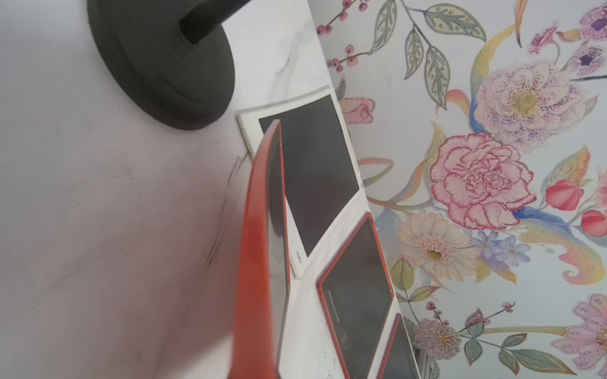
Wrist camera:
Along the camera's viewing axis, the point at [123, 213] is 6.0 in out.
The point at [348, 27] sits 21.5 in from the camera.
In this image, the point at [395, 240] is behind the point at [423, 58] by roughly 4.0 in.
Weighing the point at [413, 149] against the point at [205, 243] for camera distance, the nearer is the point at [205, 243].
